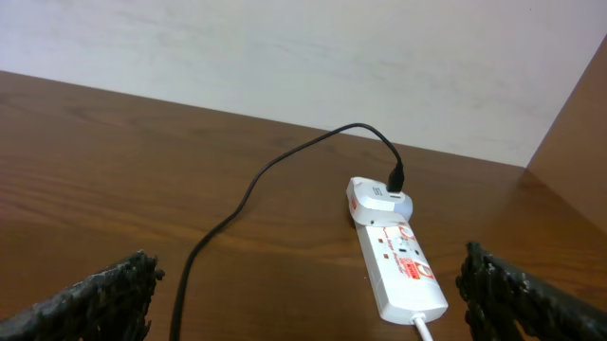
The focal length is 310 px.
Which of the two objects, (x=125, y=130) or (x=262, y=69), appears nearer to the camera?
(x=125, y=130)

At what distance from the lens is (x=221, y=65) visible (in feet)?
1.835

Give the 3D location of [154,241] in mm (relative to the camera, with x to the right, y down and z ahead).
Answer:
(-145, 71, 302)

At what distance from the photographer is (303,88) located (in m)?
0.583

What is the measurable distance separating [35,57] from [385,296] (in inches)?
27.26

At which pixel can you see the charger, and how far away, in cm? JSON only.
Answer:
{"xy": [248, 191], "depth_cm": 39.0}

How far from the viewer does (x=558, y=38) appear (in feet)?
1.783

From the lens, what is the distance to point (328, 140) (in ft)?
1.900

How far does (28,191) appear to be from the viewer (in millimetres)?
326

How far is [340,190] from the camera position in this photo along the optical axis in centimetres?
44.2

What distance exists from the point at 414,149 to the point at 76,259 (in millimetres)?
578

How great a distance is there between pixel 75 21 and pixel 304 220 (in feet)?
1.711

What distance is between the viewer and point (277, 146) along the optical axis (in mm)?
520

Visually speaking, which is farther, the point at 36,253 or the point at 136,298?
the point at 36,253

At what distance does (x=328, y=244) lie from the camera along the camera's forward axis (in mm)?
345

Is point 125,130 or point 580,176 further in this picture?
point 580,176

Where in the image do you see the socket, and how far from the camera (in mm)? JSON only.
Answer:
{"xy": [398, 260], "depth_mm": 309}

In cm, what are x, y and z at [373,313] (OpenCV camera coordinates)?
(6.6, 13.2, 28.0)

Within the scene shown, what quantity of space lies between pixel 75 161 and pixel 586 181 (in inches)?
31.38
